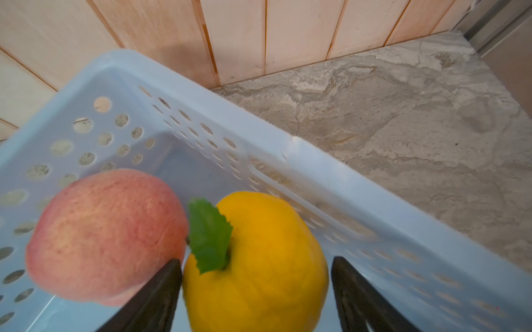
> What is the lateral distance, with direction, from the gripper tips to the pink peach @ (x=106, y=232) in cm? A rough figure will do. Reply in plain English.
For the pink peach @ (x=106, y=232): 7 cm to the left.
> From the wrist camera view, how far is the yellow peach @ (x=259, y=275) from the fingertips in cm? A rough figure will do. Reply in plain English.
The gap is 3 cm.
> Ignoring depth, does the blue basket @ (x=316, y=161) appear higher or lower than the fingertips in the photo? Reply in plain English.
The blue basket @ (x=316, y=161) is higher in the photo.
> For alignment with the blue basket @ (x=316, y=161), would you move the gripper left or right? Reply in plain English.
That's right.
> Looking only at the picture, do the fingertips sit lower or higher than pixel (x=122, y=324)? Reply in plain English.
The fingertips are higher in the picture.
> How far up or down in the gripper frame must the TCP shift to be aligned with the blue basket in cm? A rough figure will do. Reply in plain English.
Go 6 cm up.
